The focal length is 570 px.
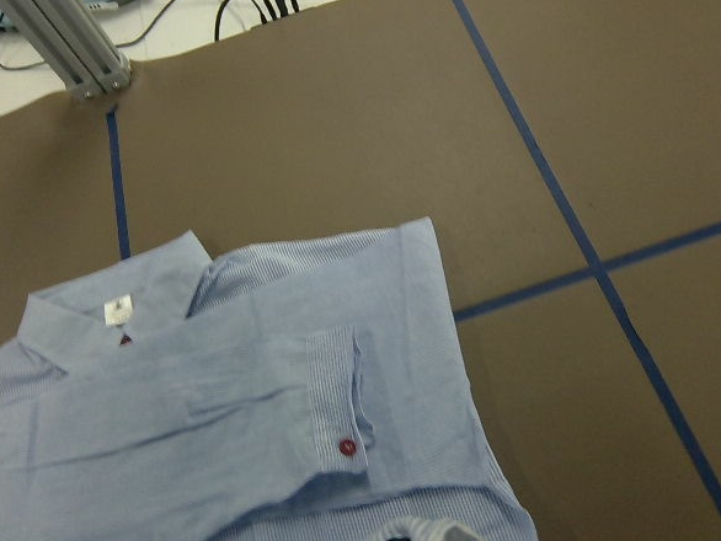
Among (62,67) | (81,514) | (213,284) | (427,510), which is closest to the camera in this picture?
(427,510)

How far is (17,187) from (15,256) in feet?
0.295

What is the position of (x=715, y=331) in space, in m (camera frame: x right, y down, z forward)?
(0.268, 0.046, 0.425)

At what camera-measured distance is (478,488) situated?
15.85 inches

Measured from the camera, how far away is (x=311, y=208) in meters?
0.544

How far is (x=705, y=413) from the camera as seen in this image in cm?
40.1

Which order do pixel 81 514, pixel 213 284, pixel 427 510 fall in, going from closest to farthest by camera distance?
pixel 427 510, pixel 81 514, pixel 213 284

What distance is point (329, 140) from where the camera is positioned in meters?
0.577

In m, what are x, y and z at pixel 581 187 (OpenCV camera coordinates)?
(0.196, -0.074, 0.502)

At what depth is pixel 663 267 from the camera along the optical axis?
455 millimetres

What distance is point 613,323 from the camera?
442mm

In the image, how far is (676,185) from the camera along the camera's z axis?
0.486 metres

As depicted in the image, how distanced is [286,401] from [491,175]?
0.896 ft

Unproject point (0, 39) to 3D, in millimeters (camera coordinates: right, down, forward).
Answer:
(-571, -367, 902)

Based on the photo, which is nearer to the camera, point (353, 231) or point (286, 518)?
point (286, 518)

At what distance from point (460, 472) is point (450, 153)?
292 millimetres

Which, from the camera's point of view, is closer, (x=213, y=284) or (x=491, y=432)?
(x=491, y=432)

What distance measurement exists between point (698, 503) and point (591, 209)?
239 mm

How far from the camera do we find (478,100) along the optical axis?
0.567m

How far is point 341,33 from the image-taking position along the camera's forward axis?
0.645 meters

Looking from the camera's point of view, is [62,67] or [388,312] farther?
[62,67]

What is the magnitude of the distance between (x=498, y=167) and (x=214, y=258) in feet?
0.915

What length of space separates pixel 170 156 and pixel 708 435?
54.5 cm
